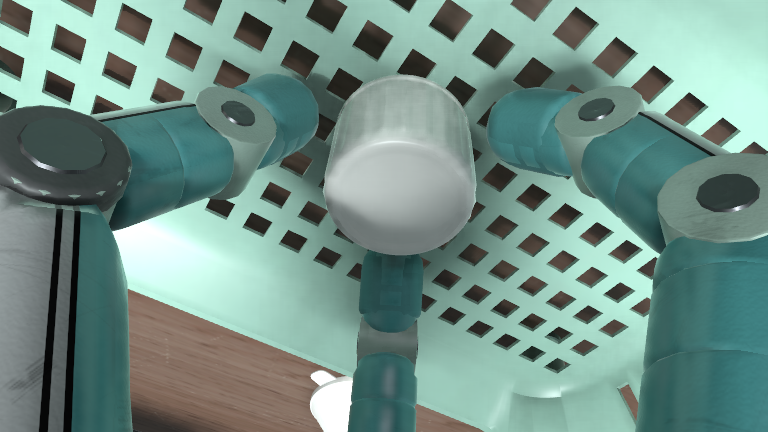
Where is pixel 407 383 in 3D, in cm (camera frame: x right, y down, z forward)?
(0.6, 4.4, 13.9)

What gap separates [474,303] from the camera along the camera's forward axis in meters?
0.190

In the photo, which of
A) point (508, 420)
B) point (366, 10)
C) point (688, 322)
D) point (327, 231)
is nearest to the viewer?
point (688, 322)

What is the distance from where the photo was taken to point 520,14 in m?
0.125

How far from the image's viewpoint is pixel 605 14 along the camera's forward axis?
12.4cm

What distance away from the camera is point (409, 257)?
0.485ft

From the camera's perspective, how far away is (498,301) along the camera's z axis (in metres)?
0.189

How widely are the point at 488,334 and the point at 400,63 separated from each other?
0.113m

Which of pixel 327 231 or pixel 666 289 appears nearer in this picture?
pixel 666 289

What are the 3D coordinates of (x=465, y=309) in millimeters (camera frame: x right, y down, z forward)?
(30, 34, 193)

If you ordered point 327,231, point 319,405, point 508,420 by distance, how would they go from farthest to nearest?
point 319,405, point 508,420, point 327,231

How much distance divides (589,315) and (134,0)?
0.718ft

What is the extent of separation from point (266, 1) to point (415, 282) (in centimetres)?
8.2

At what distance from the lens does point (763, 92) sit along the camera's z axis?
13.3 centimetres

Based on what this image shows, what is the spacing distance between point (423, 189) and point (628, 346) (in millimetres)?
128

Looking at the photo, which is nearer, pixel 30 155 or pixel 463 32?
pixel 30 155

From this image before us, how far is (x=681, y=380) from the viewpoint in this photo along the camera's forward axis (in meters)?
0.057

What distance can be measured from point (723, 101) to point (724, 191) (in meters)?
0.080

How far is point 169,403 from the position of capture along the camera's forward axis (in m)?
0.316

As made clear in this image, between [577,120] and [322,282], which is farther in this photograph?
[322,282]

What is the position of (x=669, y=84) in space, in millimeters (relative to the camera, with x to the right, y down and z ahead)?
(73, -33, 134)

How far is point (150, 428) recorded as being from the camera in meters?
0.337

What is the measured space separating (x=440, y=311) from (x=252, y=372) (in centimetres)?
14.3
